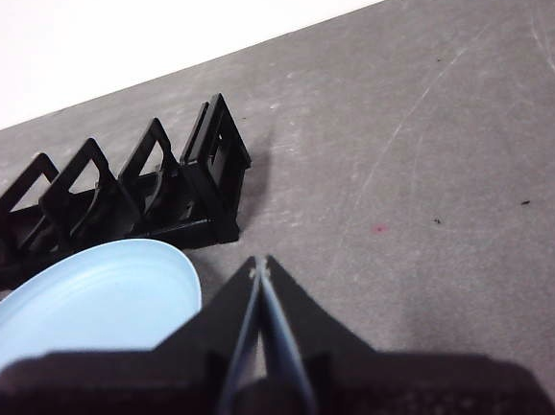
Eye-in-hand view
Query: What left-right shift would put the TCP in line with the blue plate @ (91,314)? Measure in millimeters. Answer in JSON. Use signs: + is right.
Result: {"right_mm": -125}
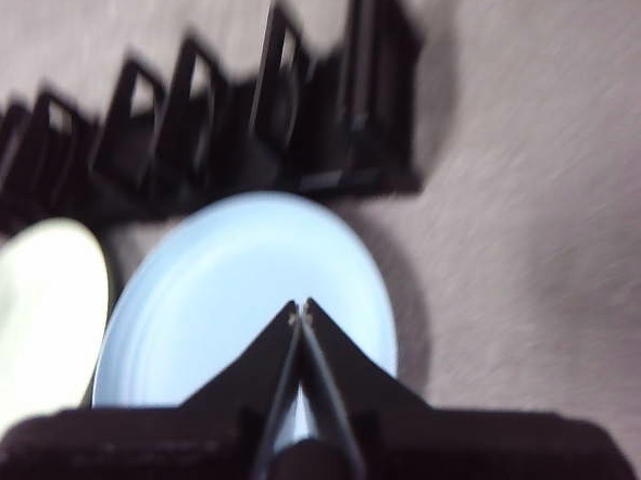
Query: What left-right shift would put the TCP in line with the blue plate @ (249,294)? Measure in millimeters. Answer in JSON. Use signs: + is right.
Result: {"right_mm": -32}
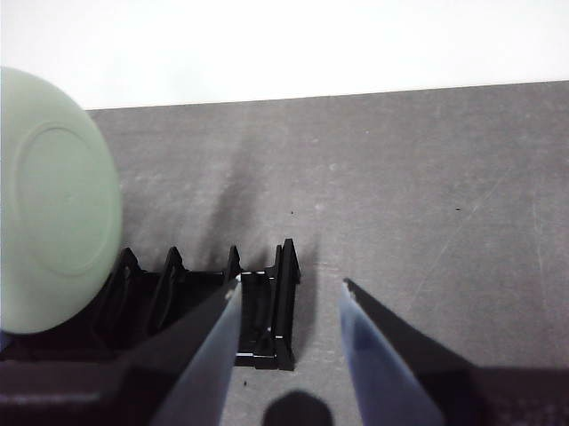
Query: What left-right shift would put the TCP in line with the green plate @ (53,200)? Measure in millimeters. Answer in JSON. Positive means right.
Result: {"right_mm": -179}
